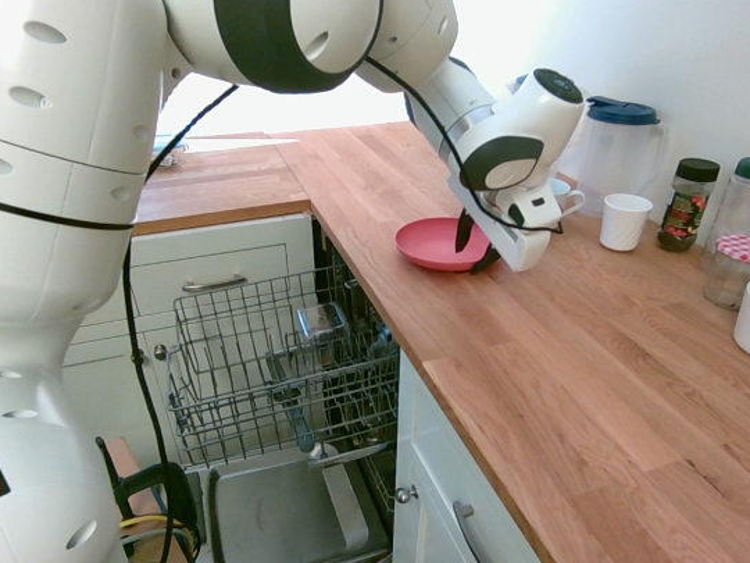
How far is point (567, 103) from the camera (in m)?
0.620
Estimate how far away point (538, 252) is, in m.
0.764
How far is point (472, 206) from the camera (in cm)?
83.1
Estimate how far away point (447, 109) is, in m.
0.642
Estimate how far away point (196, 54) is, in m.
0.322
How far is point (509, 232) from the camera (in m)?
0.778
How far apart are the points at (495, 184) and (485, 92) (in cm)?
11.2
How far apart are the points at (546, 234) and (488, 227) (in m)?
0.095
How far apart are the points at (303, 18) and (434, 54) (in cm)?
20.8
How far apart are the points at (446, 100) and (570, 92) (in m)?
0.142
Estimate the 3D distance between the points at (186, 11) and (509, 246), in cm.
57.6
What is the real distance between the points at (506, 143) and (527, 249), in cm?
18.0
